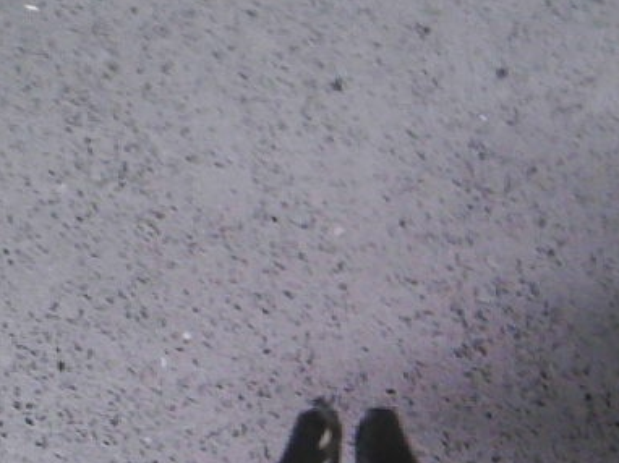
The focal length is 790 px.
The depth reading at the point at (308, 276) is 278mm.
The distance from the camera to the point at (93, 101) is 300mm.
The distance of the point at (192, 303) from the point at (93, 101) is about 86mm.
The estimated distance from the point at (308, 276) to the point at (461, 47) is 101mm.
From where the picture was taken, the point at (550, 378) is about 263mm away.
